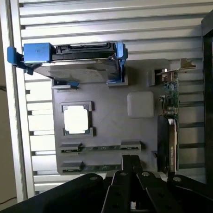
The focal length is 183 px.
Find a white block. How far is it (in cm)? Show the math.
Pixel: (140, 104)
Endpoints: (127, 104), (153, 104)
Apparent size = 153 − 127 = 26 px
True size ≈ 2.8 cm
Depth = focal length × true size ÷ apparent size = 183 × 2.8 ÷ 26 = 19.7 cm
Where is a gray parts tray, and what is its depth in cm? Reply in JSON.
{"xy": [107, 95], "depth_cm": 33.5}
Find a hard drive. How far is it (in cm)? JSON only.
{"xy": [79, 72], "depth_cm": 23.0}
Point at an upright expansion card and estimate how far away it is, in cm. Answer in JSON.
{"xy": [171, 123], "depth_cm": 26.1}
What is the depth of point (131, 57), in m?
0.340
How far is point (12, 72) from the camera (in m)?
0.345
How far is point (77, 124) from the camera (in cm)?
32.6
